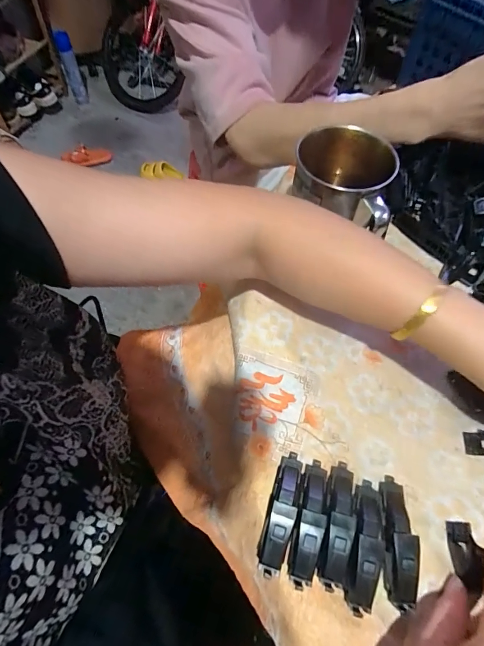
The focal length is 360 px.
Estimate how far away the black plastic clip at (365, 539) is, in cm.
25.4
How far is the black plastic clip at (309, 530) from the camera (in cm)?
26.0
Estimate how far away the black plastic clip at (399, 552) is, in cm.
25.6
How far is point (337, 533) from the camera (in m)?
0.250
